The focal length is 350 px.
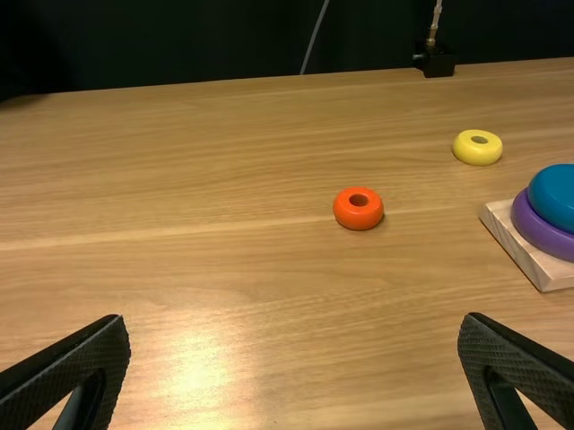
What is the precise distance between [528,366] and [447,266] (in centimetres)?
22.1

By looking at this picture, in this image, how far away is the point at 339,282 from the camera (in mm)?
262

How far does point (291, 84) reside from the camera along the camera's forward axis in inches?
21.67

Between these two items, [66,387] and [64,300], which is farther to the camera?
[64,300]

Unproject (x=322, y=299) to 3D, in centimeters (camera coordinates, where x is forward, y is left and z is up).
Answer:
(25.2, -2.3, -6.2)

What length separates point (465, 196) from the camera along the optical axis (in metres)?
0.332

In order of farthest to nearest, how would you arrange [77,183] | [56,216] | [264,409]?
[77,183], [56,216], [264,409]

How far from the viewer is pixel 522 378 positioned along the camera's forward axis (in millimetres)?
62

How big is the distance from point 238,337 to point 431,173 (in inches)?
10.00

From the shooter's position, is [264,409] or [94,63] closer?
[264,409]

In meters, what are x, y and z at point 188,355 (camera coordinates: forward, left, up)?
(0.223, 0.065, -0.091)

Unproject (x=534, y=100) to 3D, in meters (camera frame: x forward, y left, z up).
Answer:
(0.479, -0.338, 0.156)

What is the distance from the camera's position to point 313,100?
50.1 cm

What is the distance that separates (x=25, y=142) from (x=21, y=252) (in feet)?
0.719

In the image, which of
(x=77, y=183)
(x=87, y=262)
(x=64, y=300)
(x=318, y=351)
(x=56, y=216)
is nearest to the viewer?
(x=318, y=351)

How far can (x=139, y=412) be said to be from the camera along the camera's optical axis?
19.9cm

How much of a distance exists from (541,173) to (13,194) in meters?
0.485

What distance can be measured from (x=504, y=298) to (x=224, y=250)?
21.3 cm

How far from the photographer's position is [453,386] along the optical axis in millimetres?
202

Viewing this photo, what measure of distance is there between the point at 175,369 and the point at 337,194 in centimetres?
18.6

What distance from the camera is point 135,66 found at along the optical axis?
57.1cm

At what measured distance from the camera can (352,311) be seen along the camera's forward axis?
244 millimetres

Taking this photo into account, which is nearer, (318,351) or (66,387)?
(66,387)
